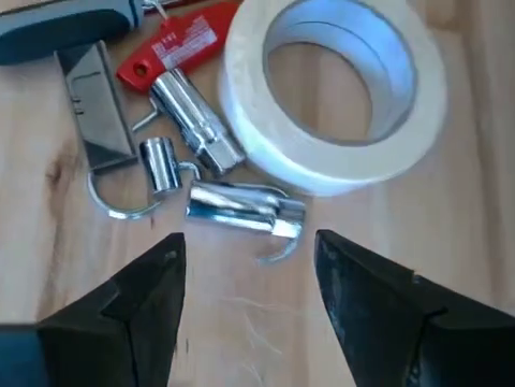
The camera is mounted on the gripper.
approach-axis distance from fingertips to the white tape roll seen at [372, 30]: 0.11m.
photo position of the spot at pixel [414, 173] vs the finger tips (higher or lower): Higher.
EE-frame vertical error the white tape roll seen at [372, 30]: 0.07m up.
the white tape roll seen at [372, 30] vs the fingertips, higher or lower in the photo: Higher.
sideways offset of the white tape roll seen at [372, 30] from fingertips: 0.07m right.
